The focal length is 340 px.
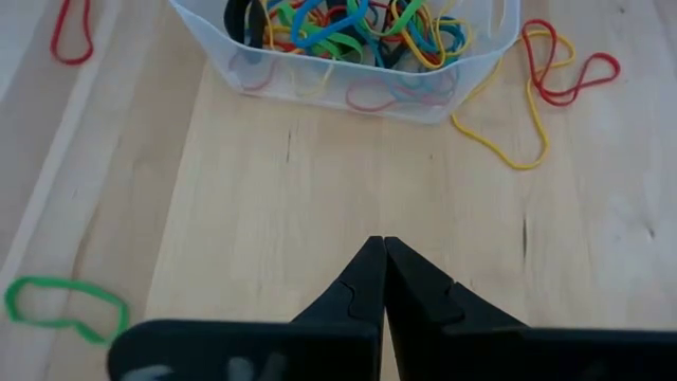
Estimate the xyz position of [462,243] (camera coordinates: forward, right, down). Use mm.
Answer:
(223, 79, 32)

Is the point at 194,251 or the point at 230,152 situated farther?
the point at 230,152

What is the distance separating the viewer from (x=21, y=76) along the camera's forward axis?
256mm

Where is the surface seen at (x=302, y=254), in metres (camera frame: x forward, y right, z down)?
(0.218, -0.025, 0.038)

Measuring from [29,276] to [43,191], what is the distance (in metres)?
0.057

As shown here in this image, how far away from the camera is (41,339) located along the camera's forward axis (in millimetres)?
198

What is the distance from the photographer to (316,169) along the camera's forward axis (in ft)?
0.780

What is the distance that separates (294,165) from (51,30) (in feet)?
0.757

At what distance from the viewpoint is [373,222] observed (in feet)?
0.742

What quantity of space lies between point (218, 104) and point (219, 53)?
45 millimetres

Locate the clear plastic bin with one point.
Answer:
(349, 90)

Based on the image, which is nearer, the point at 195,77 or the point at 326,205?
the point at 326,205

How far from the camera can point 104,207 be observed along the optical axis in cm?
22.5

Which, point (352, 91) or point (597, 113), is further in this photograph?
point (597, 113)

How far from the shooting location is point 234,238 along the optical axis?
0.220 m

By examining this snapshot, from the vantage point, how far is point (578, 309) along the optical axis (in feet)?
0.692

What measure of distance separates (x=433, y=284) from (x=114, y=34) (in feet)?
1.048

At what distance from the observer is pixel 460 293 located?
6.8cm
